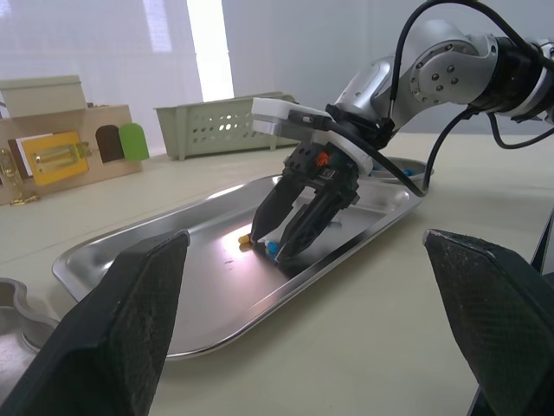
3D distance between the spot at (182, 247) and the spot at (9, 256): 39 cm
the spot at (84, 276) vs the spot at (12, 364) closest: the spot at (12, 364)
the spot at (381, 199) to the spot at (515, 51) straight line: 17 cm
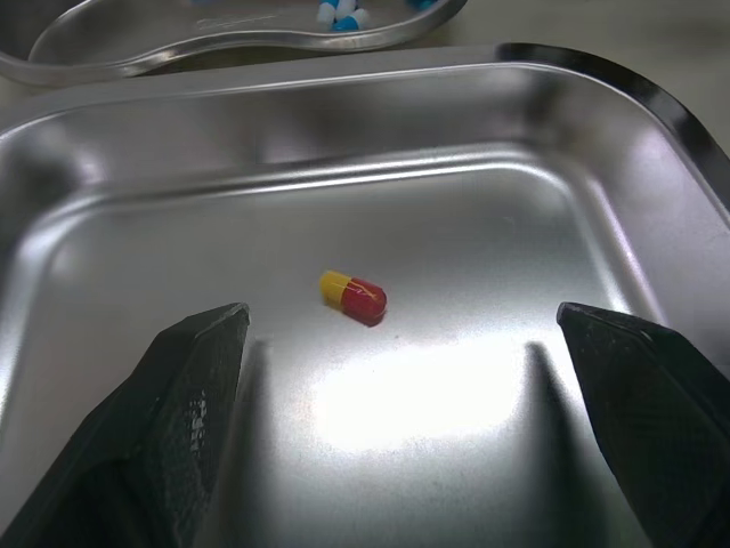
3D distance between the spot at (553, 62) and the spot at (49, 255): 16 cm
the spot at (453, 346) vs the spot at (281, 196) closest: the spot at (453, 346)
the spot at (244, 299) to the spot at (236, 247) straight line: 2 cm
